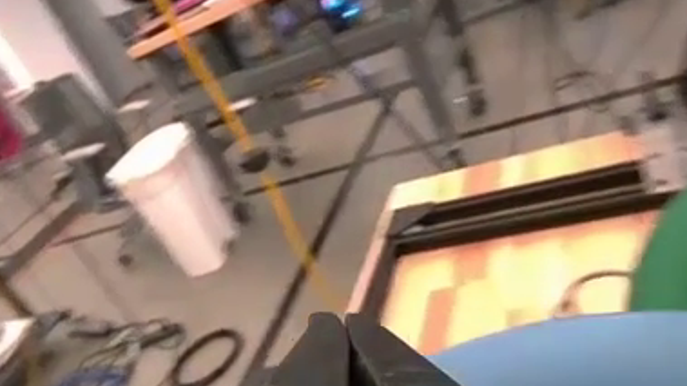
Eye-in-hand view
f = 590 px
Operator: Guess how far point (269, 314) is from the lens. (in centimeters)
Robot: 220.0 cm
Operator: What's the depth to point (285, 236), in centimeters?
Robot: 270.7 cm
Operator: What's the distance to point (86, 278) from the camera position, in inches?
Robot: 128.6 in
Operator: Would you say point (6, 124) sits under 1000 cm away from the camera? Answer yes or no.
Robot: yes
